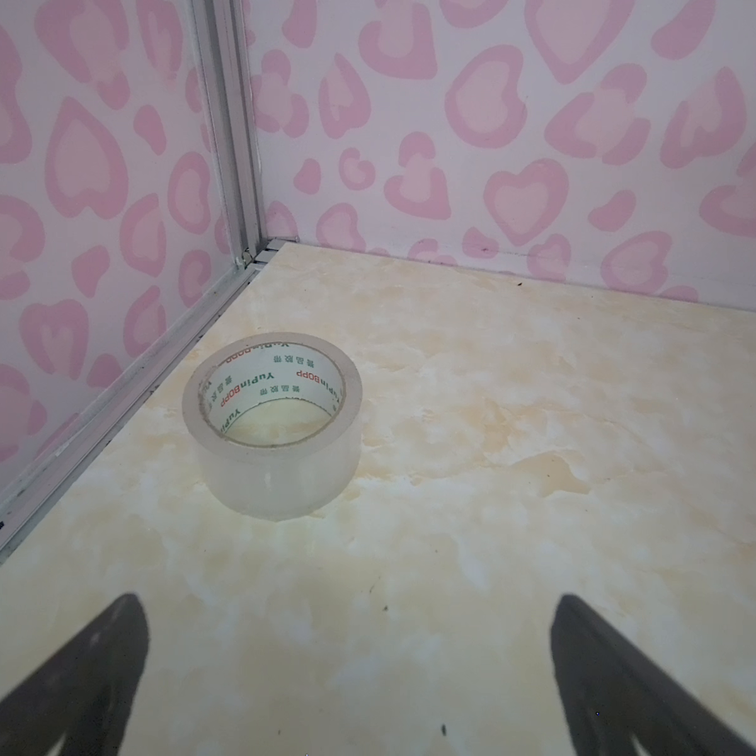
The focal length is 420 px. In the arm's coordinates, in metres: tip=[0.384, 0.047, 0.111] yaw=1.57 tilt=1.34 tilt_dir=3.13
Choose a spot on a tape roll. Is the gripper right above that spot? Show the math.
Tape roll: at (278, 481)
Spot straight below the gripper: (336, 746)
Gap right in the image ≈ -0.029 m
Gap up in the image ≈ 0.091 m
Image right, in the arm's axes = (cos(yaw), sin(yaw)) = (cos(1.57), sin(1.57)) = (0.001, 1.000)
Image up, in the arm's axes = (-sin(yaw), cos(yaw)) = (-1.000, 0.001)
Move = gap right × image right + gap up × image up = -0.029 × (0.001, 1.000) + 0.091 × (-1.000, 0.001) = (-0.091, -0.029) m
Target = tip + move = (0.384, 0.047) + (-0.091, -0.029) = (0.293, 0.018) m
Length of the move = √((-0.091)² + (-0.029)²) = 0.096 m
Lined up (within 0.02 m)? 0.096 ≥ 0.02, so no
